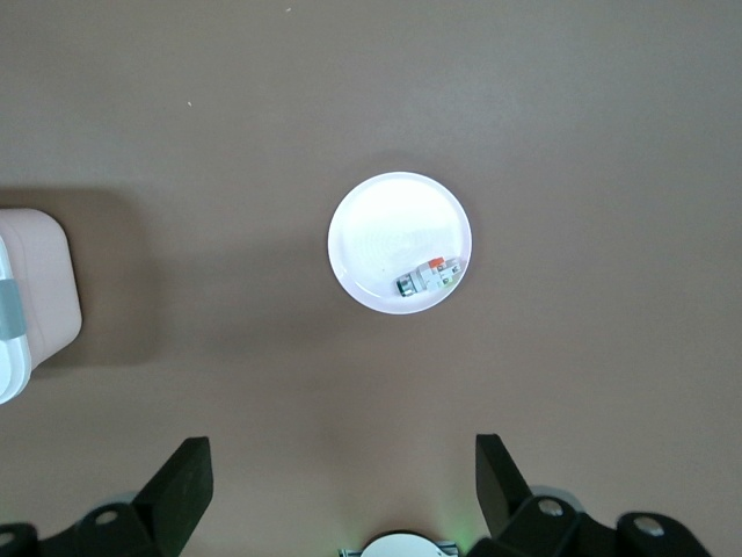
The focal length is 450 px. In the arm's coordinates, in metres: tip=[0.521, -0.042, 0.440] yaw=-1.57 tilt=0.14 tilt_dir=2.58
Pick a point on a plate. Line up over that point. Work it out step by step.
Plate: at (398, 221)
Going straight down, the gripper lands at: (386, 247)
Gap right in the picture ≈ 0.015 m
Gap up in the picture ≈ 0.035 m
Picture right, in the arm's axes = (cos(yaw), sin(yaw)) = (cos(-1.57), sin(-1.57)) = (0.001, -1.000)
Picture up, in the arm's axes = (-sin(yaw), cos(yaw)) = (1.000, 0.001)
Move = gap right × picture right + gap up × picture up = 0.015 × (0.001, -1.000) + 0.035 × (1.000, 0.001) = (0.035, -0.015) m
New position = tip + move = (0.521, -0.042) + (0.035, -0.015) = (0.556, -0.057) m
Distance to move = √(0.035² + (-0.015)²) = 0.038 m
Lined up to begin with (within 0.02 m)? 0.038 ≥ 0.02, so no
